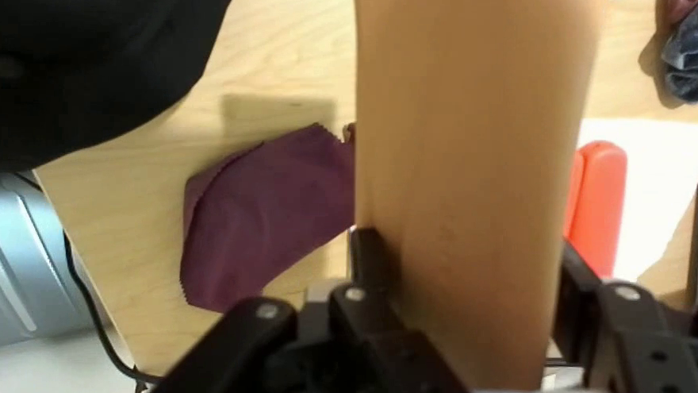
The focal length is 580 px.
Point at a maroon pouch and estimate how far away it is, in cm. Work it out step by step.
Position in the image: (271, 200)
Endpoints: (235, 154), (290, 266)
Size in the image = √((290 − 235)² + (266 − 154)²) = 125 px
Actual size ≈ 7.8 cm
Distance from the camera = focal length × actual size ÷ size in the image = 580 × 7.8 ÷ 125 = 36.2 cm
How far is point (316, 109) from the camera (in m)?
0.365
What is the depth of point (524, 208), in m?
0.118
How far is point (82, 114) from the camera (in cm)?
25.2
